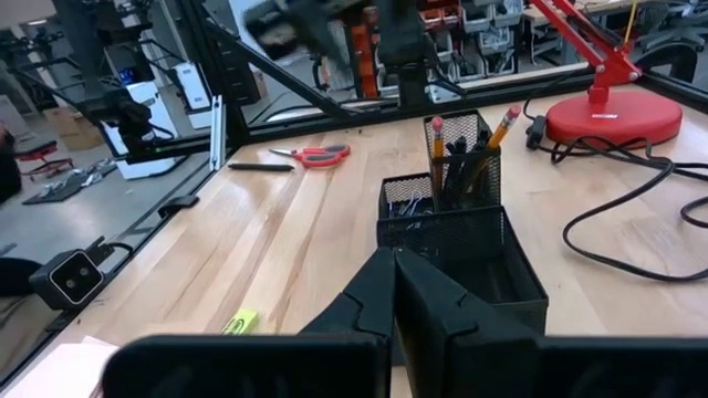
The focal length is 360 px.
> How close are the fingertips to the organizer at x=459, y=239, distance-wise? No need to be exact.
20 centimeters
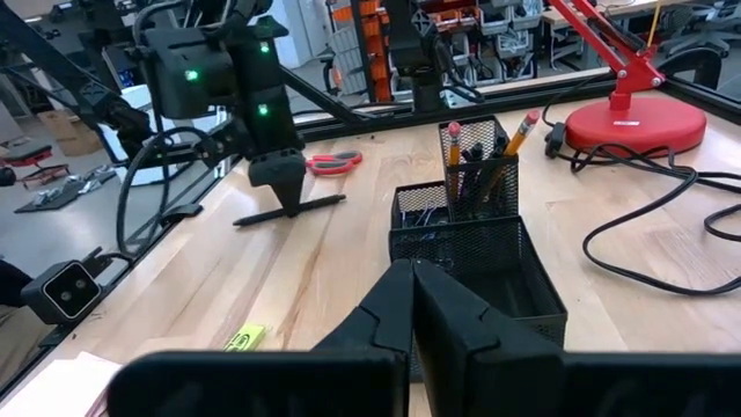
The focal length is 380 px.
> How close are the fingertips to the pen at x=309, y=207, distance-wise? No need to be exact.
38 centimeters
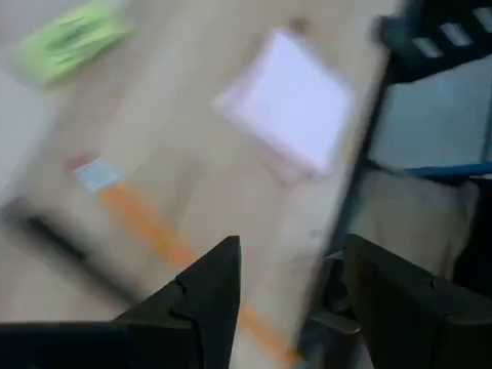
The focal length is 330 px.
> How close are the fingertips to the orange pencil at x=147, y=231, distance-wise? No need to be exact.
9 centimeters
